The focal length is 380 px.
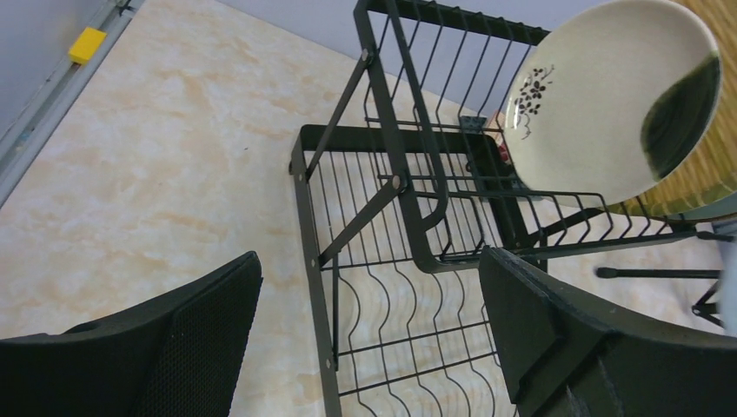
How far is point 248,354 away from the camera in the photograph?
37.1cm

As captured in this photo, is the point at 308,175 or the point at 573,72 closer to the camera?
the point at 573,72

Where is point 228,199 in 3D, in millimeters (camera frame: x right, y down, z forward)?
(-166, -10, 424)

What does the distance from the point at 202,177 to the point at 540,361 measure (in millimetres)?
409

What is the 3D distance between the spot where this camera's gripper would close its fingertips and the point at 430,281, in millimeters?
322

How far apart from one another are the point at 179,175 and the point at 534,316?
41.2 centimetres

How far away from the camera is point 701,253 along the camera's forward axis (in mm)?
735

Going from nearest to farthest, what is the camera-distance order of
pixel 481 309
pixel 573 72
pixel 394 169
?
pixel 394 169
pixel 573 72
pixel 481 309

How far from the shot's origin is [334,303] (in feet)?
1.101

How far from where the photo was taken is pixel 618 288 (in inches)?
23.85

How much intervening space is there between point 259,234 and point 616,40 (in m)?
0.373

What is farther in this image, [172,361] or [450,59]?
[450,59]

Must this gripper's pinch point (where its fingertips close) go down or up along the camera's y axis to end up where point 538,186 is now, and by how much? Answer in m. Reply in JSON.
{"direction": "up", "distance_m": 0.038}

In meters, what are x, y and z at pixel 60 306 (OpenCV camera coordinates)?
(-0.279, 0.087, 0.330)

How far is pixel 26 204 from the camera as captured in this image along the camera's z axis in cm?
35.0

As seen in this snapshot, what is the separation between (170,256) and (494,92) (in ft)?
1.692

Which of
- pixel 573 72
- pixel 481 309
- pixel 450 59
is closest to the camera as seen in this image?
pixel 573 72

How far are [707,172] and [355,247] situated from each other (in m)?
0.322

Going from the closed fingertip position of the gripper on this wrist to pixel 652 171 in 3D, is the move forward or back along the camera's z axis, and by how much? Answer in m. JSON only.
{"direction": "forward", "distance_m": 0.094}

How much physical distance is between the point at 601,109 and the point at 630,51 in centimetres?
4.2

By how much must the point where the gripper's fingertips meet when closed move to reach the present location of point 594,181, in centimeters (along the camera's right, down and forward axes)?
(16.3, -4.0, 12.7)

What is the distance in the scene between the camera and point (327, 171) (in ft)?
1.588

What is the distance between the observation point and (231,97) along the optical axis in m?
0.476

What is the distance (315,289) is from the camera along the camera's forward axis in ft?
1.235

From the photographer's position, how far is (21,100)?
16.07 inches

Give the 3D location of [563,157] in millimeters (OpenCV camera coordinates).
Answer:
(154, -42, 305)

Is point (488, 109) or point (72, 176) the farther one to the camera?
point (488, 109)
